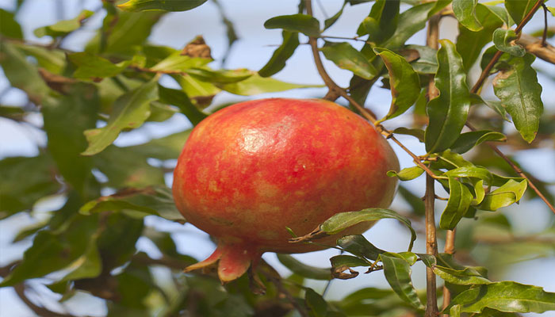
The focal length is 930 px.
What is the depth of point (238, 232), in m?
0.370
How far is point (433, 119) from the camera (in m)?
0.361
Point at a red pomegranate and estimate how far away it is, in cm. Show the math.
Location: (277, 176)
Opposite edges: (177, 206), (387, 144)
Apparent size = sqrt((387 - 177)^2 + (206 - 144)^2) = 219 px
Physical size: about 8.5 cm
Distance = focal length * physical size / apparent size = 930 * 8.5 / 219 = 36.1 cm
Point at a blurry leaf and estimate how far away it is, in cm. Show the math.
Location: (357, 219)
Opposite edges: (300, 238), (408, 219)
Apparent size = sqrt((408 - 300)^2 + (238 - 219)^2) = 110 px
Physical size: about 4.0 cm
Distance = focal length * physical size / apparent size = 930 * 4.0 / 110 = 33.8 cm
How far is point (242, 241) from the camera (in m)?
0.378
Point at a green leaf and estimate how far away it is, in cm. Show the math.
Location: (447, 101)
Opposite edges: (442, 150), (452, 43)
Apparent size = sqrt((452 - 442)^2 + (150 - 43)^2) = 107 px
Physical size: about 4.2 cm
Distance = focal length * physical size / apparent size = 930 * 4.2 / 107 = 36.5 cm
